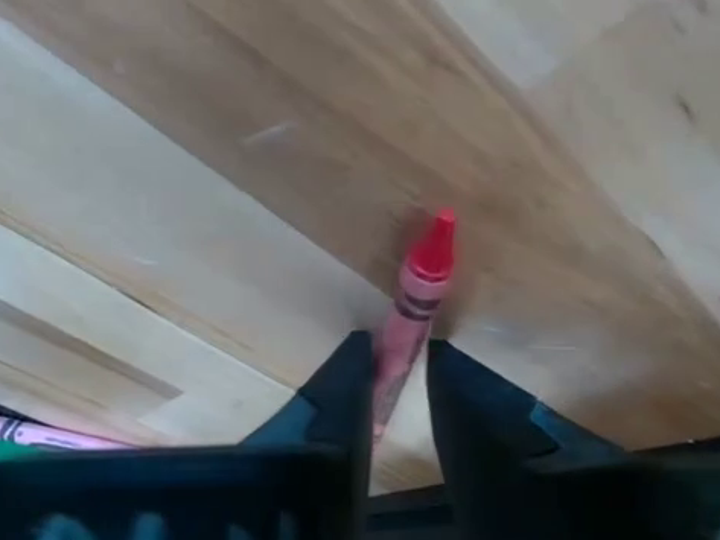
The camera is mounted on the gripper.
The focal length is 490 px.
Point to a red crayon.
(419,294)
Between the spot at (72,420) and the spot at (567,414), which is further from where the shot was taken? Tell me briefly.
The spot at (72,420) is further away.
